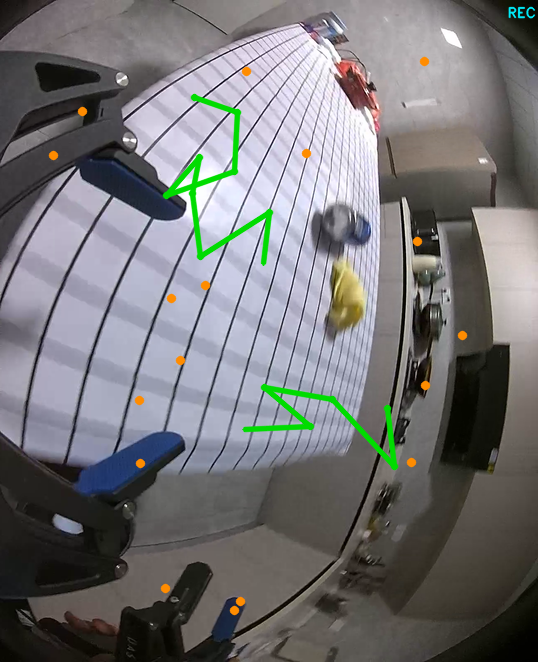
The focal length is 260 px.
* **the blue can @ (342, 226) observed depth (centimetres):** 35
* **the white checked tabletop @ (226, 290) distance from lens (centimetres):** 24
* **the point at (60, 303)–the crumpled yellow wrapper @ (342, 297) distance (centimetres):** 39
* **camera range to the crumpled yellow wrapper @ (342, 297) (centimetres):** 41
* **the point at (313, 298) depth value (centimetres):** 36
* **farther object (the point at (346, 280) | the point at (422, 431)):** point at (422, 431)
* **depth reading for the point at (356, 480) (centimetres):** 130
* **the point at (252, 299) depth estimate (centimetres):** 27
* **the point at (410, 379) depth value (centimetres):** 156
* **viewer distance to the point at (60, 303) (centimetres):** 13
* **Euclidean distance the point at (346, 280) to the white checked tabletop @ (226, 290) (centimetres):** 26
